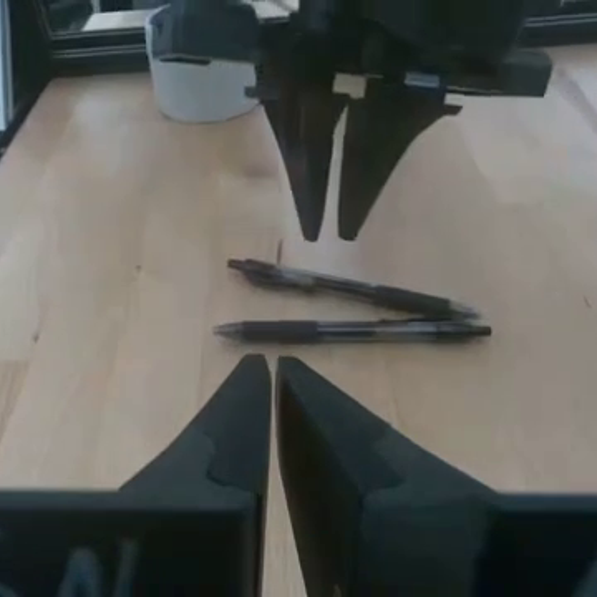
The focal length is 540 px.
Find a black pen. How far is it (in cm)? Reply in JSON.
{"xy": [393, 330], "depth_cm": 28.3}
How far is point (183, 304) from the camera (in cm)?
31.5
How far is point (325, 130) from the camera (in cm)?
24.6
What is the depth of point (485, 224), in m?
0.339
